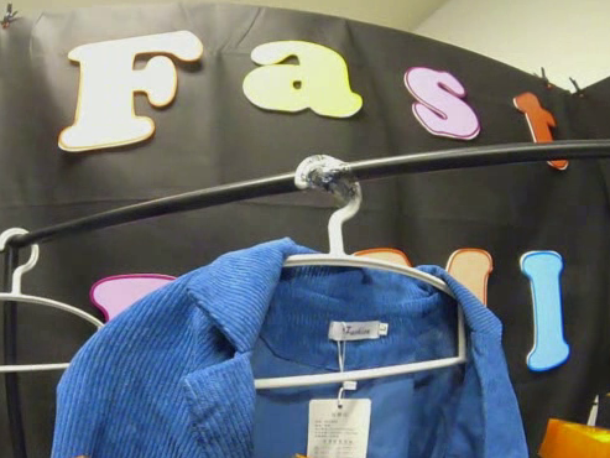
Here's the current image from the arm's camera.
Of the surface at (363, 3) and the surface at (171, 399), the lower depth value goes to the surface at (171, 399).
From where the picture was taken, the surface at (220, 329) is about 19.8 centimetres away.
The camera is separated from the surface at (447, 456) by 29.1 centimetres.
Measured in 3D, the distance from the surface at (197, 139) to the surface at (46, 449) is 65.1 centimetres.
